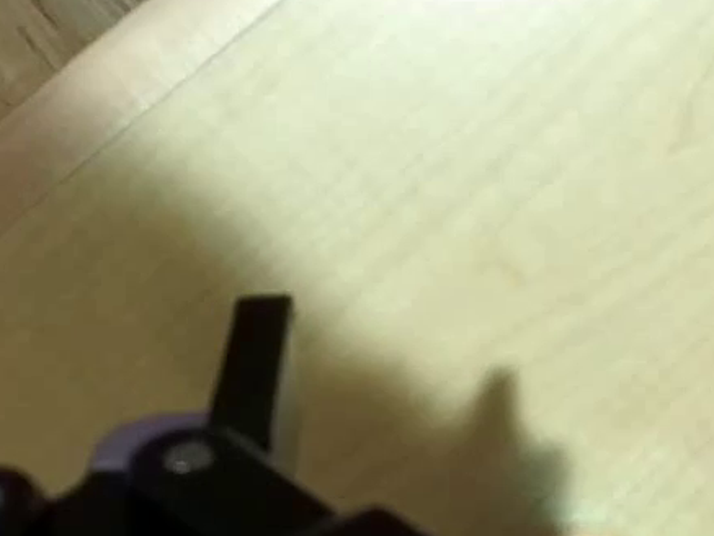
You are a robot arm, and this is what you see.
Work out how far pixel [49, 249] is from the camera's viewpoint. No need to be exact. 35 centimetres
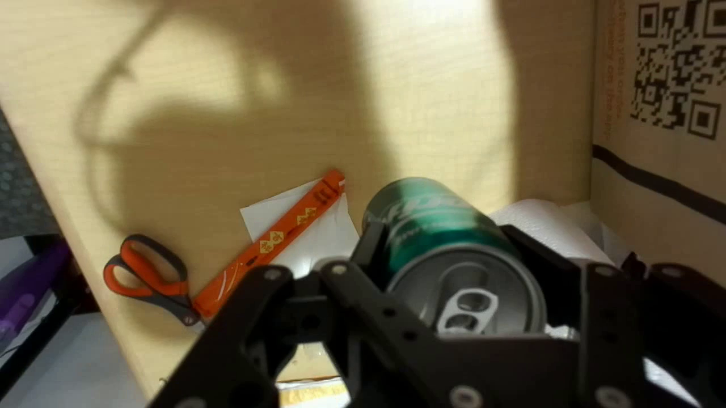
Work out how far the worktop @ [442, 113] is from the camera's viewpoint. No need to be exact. 37 centimetres
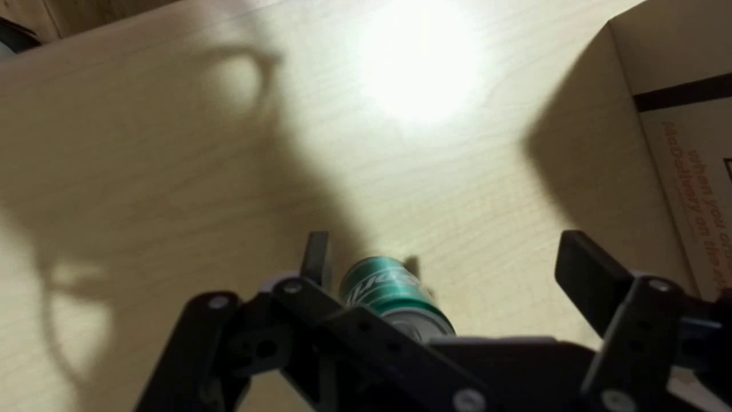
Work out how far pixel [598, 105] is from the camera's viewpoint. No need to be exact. 30 centimetres
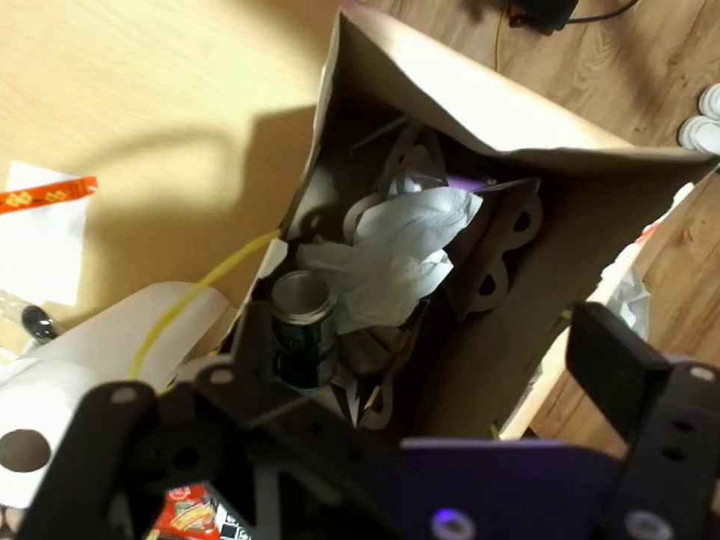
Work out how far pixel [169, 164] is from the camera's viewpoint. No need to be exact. 64 centimetres
